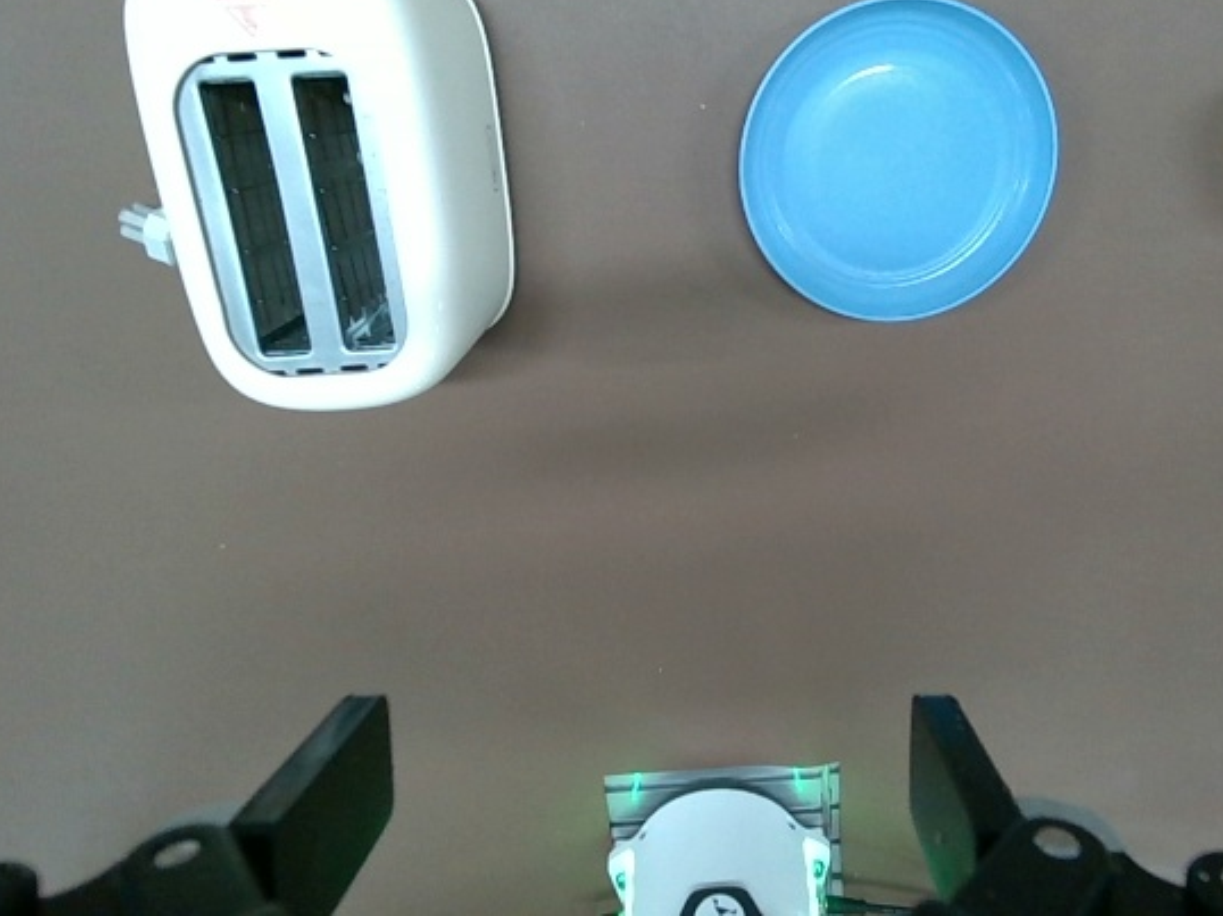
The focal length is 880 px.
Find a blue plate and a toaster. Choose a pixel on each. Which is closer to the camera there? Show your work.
Blue plate: at (896, 167), depth ≈ 56.4 cm
Toaster: at (317, 76), depth ≈ 39.3 cm
Compare the depths: 39.3 < 56.4
Closer to the camera: toaster
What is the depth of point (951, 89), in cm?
54.8
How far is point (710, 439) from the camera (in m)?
0.63
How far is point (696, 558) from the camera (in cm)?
65.8
